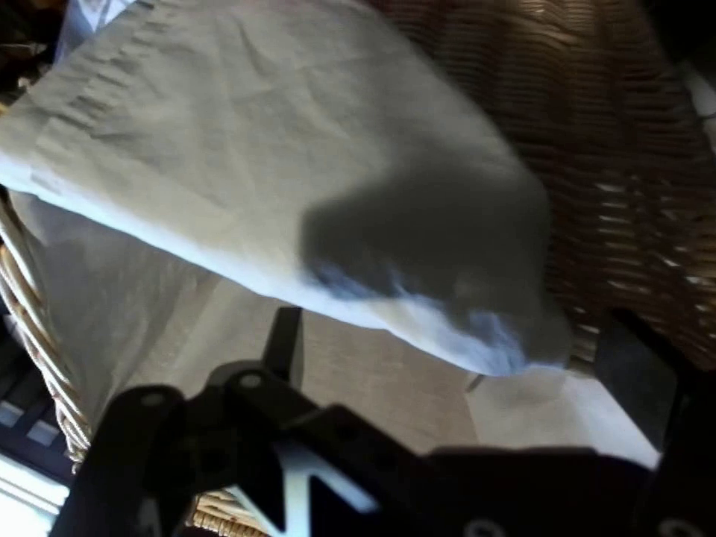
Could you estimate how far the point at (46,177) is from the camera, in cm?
around 18.5 cm
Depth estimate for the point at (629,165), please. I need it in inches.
around 12.9 in
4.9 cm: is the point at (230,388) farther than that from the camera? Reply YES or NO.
YES
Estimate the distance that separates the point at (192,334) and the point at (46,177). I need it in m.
around 0.289 m
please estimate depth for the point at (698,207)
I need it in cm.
around 29.7 cm
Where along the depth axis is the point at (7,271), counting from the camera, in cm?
around 25.9 cm
